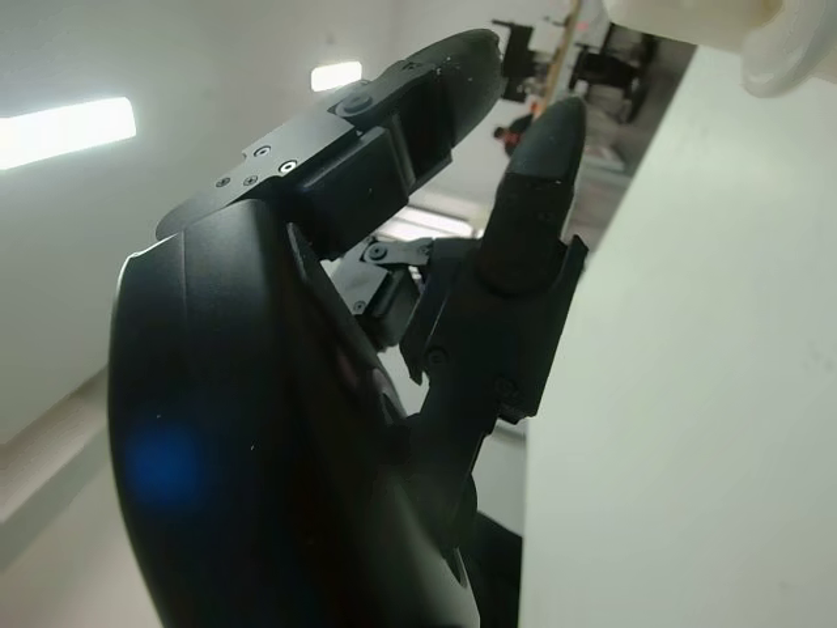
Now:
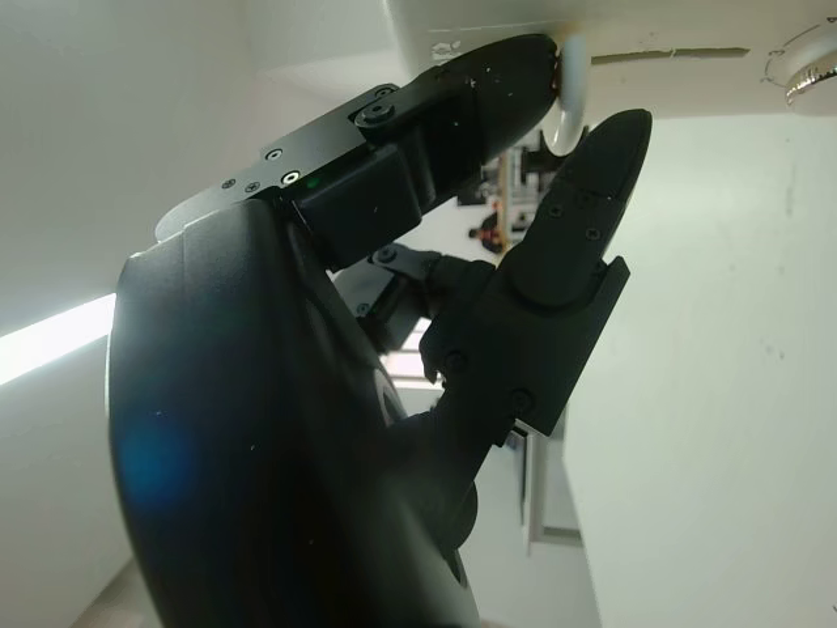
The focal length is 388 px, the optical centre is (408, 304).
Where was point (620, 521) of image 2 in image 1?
[574, 448]
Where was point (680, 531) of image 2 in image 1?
[638, 476]
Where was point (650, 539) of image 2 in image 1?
[601, 472]
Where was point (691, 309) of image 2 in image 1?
[743, 293]
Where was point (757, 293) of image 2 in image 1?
[831, 304]
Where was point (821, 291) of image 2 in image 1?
out of view
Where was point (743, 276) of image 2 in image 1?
[823, 282]
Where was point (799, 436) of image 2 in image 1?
[811, 444]
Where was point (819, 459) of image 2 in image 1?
[823, 470]
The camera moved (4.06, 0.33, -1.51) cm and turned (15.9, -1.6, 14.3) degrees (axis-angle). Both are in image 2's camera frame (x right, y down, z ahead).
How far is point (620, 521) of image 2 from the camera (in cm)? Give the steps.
Same point in image 1: (574, 448)
Lens distortion: small
Corrected for the turn = (574, 448) rotated by (-15.9, 1.6, -14.3) degrees = (662, 532)
Parallax in x = 662 - 620 = 42 px
Pixels from centre = 662 - 408 = 254 px
Depth = (focal length · move right - pixels from centre · move ahead) / parallax = (388 · 4.06 - 254 · (-1.51)) / 42 = (1575.28 - (-383.54)) / 42 = 1958.82 / 42 = 46.6 cm
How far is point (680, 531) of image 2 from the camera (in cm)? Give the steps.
Same point in image 1: (638, 476)
Lens distortion: small
Corrected for the turn = (638, 476) rotated by (-15.9, 1.6, -14.3) degrees = (749, 549)
Parallax in x = 749 - 680 = 69 px
Pixels from centre = 749 - 408 = 341 px
Depth = (focal length · move right - pixels from centre · move ahead) / parallax = (388 · 4.06 - 341 · (-1.51)) / 69 = (1575.28 - (-514.91)) / 69 = 2090.19 / 69 = 30.3 cm
